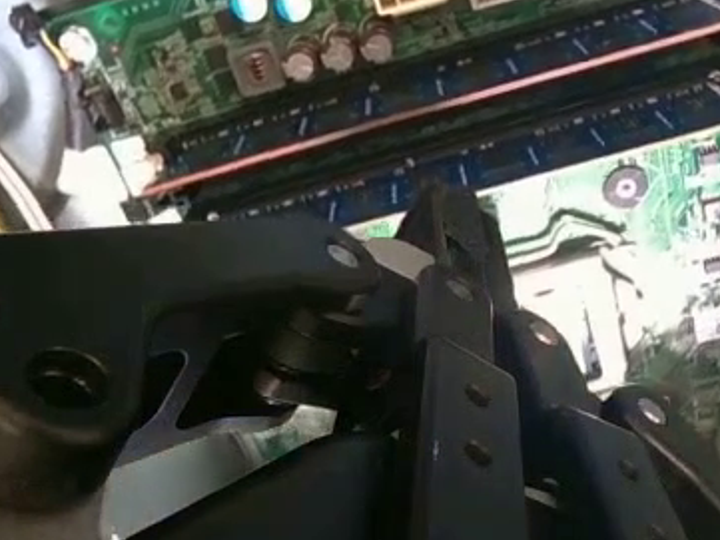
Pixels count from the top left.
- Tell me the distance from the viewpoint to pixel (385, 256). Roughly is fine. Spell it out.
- five inches
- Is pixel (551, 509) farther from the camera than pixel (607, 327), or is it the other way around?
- pixel (607, 327)
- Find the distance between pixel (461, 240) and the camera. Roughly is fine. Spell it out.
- five inches
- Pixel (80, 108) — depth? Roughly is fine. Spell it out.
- eight inches
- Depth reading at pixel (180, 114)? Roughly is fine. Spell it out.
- eight inches
